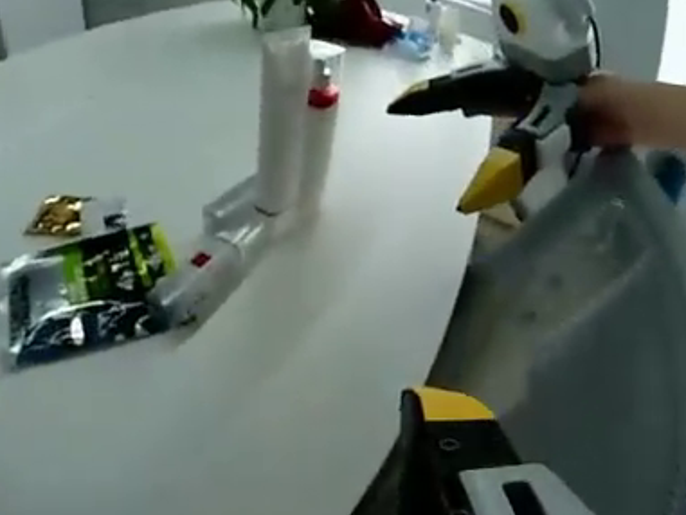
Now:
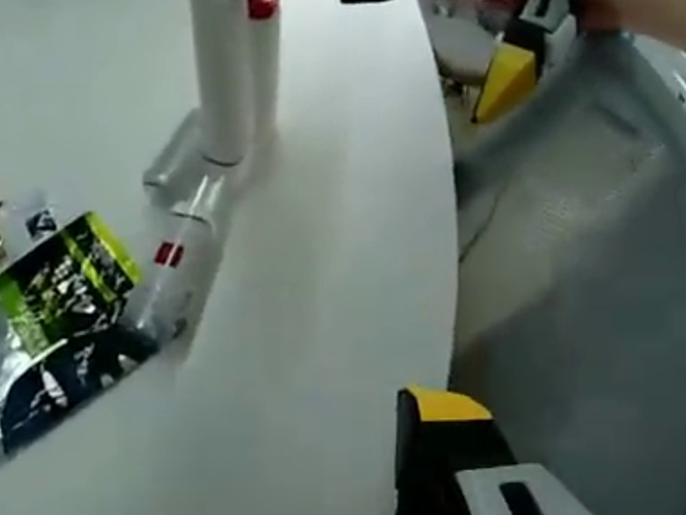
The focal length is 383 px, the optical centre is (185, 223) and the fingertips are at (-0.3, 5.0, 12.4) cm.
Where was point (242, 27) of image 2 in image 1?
[299, 112]
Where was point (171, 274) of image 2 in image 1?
[198, 273]
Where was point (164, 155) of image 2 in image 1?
[225, 197]
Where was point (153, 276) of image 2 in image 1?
[186, 273]
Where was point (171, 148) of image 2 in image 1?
[232, 194]
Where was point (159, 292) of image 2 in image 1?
[184, 282]
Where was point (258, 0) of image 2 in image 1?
[319, 93]
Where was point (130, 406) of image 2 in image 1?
[131, 361]
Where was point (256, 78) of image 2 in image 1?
[306, 154]
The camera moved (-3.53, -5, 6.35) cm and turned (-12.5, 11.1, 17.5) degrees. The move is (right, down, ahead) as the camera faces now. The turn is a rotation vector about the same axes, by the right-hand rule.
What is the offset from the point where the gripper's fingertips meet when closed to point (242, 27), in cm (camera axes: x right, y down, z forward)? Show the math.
Same point in image 1: (299, 112)
Lens distortion: large, but it mostly cancels out here
Without the rotation = (299, 112) rotated by (12.5, -11.1, -17.5) degrees = (176, -1)
Shift in x = 176 − 242 = -66 px
Pixels from centre = 176 − 185 = -9 px
Depth = (focal length × move right − pixels from centre × move ahead) ÷ shift = (383 × (-3.53) − (-9) × 6.35) ÷ (-66) = (-1351.99 − (-57.15)) ÷ (-66) = -1294.84 ÷ (-66) = 19.6 cm
Right of the camera ≈ 3.2 cm
Down from the camera ≈ -11.2 cm
From the fingertips = (right, down, depth) − fingertips = (3.2, -11.2, 19.6) − (-0.3, 5.0, 12.4) = (3.5, -16.2, 7.2) cm
Would closing now pinch that exact spot? no
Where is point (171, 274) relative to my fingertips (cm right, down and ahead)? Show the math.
Same point in image 1: (198, 273)
Lens distortion: small
Without the rotation = (198, 273) rotated by (12.5, -11.1, -17.5) degrees = (126, 195)
Shift in y = 195 − 274 = -79 px
Pixels from centre = 195 − 223 = -28 px
Depth = (focal length × move down − pixels from centre × move ahead) ÷ shift = (383 × (-5) − (-28) × 6.35) ÷ (-79) = (-1915 − (-177.8)) ÷ (-79) = -1737.2 ÷ (-79) = 22.0 cm
Right of the camera = (x − centre x) × depth ÷ focal length = (171 − 185) × 22.0 ÷ 383 = -0.8 cm
Down from the camera = (y − centre y) × depth ÷ focal length = (274 − 223) × 22.0 ÷ 383 = 2.9 cm
From the fingertips = (right, down, depth) − fingertips = (-0.8, 2.9, 22.0) − (-0.3, 5.0, 12.4) = (-0.5, -2.1, 9.6) cm
Would closing now pinch that exact spot? no
